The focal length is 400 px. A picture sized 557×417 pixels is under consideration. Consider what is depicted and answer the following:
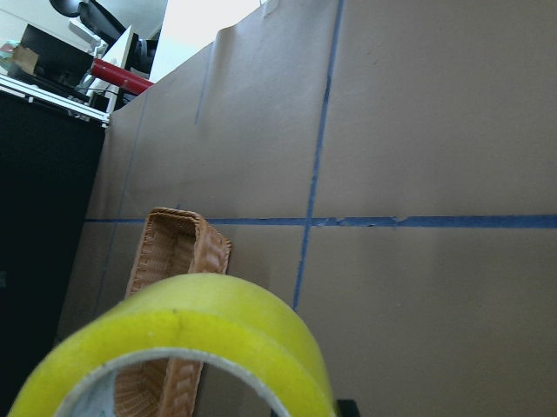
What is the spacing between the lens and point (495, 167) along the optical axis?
32.3cm

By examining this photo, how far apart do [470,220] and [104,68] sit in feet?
4.50

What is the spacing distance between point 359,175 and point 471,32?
0.17 meters

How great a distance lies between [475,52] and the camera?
36.3cm

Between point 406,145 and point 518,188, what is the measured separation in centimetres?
11.7

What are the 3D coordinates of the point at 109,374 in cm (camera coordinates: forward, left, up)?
(11.9, 5.0, -5.0)

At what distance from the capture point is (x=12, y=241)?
131.0 cm

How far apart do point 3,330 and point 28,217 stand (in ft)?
1.22

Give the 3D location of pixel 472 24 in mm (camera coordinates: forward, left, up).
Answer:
(373, -179, 170)

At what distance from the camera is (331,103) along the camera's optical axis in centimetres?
50.7

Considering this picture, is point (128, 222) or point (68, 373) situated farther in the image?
point (128, 222)

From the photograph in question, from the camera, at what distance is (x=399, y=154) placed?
40.3cm

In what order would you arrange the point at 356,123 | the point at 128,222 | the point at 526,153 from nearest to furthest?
the point at 526,153, the point at 356,123, the point at 128,222

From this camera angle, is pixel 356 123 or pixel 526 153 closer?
pixel 526 153

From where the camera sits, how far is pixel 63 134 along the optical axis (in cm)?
140.9

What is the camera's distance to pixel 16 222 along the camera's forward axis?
1316mm

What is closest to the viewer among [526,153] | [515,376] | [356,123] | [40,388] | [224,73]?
[40,388]

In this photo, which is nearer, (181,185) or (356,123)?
(356,123)

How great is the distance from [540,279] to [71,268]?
1.46 metres

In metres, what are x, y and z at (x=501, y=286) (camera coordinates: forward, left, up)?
(0.298, -0.165, -0.059)

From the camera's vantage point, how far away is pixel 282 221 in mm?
527

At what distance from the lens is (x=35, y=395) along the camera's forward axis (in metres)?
0.10

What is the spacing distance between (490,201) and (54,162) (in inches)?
56.52
